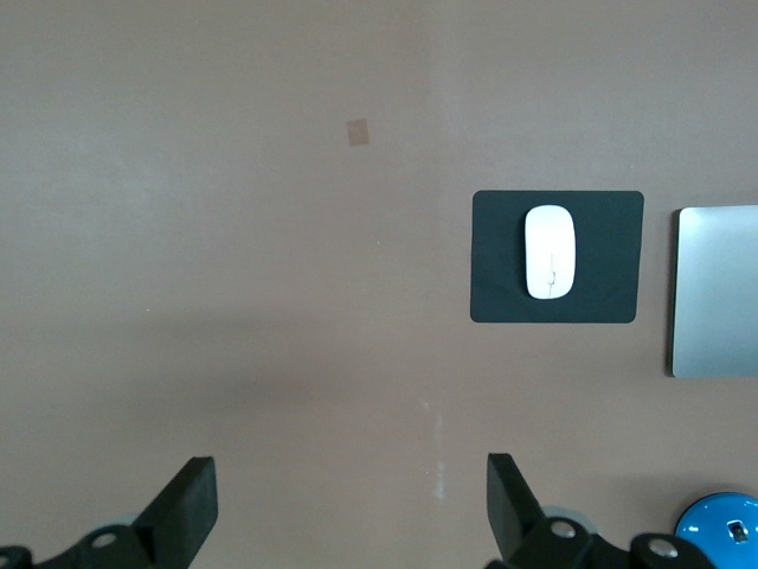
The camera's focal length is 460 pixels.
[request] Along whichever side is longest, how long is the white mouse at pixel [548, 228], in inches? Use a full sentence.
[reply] The overall length of the white mouse at pixel [548, 228] works out to 4.4 in.
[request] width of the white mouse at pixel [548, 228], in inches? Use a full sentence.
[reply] The white mouse at pixel [548, 228] measures 2.3 in across.
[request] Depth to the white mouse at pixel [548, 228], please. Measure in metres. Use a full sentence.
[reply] The camera is separated from the white mouse at pixel [548, 228] by 0.552 m.
